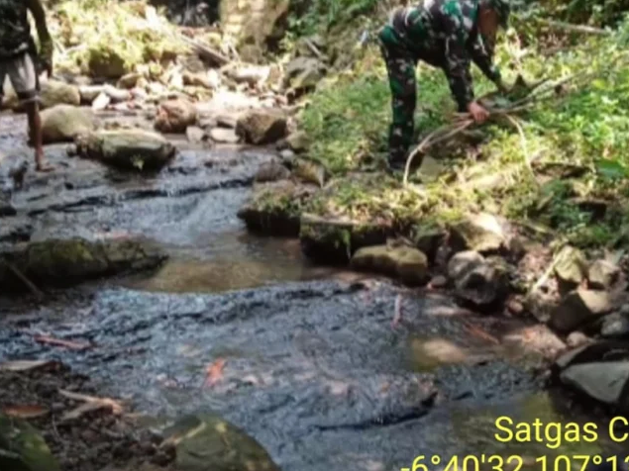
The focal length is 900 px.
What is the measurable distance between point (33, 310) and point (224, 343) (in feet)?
3.79

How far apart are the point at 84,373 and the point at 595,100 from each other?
430 centimetres

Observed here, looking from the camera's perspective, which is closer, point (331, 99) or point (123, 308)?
point (123, 308)

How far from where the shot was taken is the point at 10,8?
6700 mm

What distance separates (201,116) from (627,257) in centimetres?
598

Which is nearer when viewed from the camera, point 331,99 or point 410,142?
point 410,142

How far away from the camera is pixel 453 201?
621 centimetres

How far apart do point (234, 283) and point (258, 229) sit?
1038mm

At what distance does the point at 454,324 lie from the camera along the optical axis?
5166 millimetres

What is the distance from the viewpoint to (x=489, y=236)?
18.6 ft

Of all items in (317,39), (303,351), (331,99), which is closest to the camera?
(303,351)

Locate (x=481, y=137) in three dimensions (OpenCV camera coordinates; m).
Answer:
(1.30, -0.77, 6.97)

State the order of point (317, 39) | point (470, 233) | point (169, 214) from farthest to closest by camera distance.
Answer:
point (317, 39) > point (169, 214) > point (470, 233)

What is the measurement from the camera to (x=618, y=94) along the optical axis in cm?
667

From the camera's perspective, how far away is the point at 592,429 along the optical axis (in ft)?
13.2

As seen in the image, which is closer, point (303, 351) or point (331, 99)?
point (303, 351)

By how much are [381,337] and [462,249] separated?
108 centimetres

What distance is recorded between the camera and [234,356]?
4685 mm

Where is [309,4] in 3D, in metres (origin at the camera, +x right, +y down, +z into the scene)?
(-0.07, -3.45, 13.24)

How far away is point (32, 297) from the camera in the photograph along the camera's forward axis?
17.1 feet

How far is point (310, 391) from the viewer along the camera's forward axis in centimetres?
436

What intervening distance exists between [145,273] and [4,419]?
2436mm

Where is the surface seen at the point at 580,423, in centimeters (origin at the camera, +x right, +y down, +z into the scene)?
(119, 84, 409)
